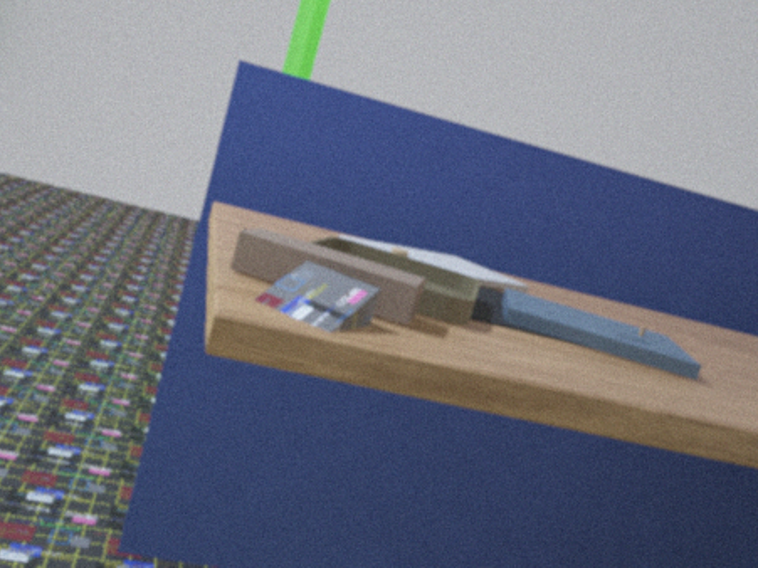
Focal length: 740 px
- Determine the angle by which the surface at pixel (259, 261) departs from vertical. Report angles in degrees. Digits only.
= 0
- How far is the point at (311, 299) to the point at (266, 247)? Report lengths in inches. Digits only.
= 3.2
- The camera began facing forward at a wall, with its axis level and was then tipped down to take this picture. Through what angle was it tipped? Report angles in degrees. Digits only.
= 10
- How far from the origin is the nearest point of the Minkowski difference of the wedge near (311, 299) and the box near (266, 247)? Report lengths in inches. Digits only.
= 0.3
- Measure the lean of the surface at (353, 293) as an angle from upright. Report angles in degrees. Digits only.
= 64
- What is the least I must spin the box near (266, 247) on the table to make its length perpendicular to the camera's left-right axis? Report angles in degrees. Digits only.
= 82
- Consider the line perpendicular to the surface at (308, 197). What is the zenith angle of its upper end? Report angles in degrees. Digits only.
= 90
